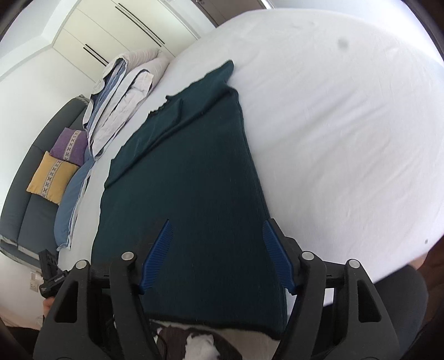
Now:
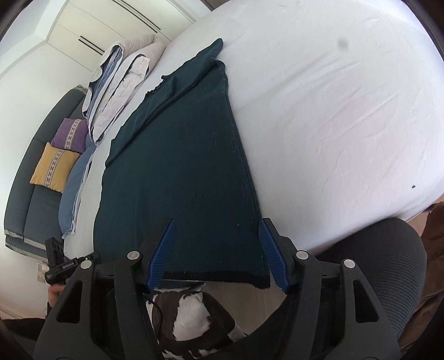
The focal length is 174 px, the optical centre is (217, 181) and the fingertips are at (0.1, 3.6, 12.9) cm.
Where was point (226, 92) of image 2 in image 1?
[242, 128]
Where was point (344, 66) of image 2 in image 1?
[372, 109]
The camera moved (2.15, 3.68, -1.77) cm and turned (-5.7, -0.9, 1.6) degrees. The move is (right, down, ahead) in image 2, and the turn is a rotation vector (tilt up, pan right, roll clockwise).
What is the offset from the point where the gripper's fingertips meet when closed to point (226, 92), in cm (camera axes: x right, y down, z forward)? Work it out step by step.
Match in image 1: (242, 128)
Lens distortion: small
Corrected for the turn = (242, 128) rotated by (5.7, 0.9, -1.6) degrees = (244, 108)
Disparity in x = 244 - 226 = 18 px
Pixels from centre = 244 - 217 = 27 px
Depth = (focal length * move right - pixels from centre * move ahead) / disparity = (174 * 2.15 - 27 * (-1.77)) / 18 = (374.1 - (-47.79)) / 18 = 421.89 / 18 = 23.4 cm
Right of the camera: about 1.2 cm
Down from the camera: about -13.3 cm
Offset = (right, down, depth) - fingertips = (1.2, -13.3, 23.4) - (0.1, 3.6, 12.9) = (1.1, -16.9, 10.5) cm
Between the fingers? no
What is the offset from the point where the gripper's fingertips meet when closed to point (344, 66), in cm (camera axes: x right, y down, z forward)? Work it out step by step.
Match in image 1: (372, 109)
Lens distortion: too large to triangulate
Depth by eye: about 12.3 cm
Right of the camera: about 14.5 cm
Down from the camera: about -13.3 cm
Offset = (right, down, depth) - fingertips = (14.5, -13.3, 12.3) - (0.1, 3.6, 12.9) = (14.4, -16.9, -0.6) cm
Between the fingers? no
